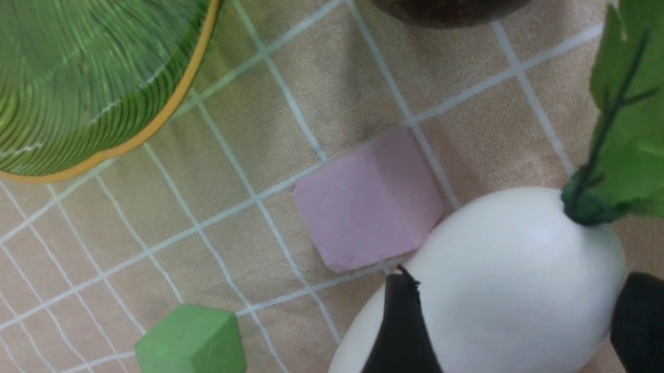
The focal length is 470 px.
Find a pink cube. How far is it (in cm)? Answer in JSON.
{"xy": [368, 201], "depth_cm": 14.4}
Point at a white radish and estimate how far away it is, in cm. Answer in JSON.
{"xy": [519, 244], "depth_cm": 11.9}
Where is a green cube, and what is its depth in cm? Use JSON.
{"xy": [192, 339], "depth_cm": 22.8}
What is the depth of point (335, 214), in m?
0.152
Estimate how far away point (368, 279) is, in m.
0.199
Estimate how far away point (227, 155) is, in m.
0.209
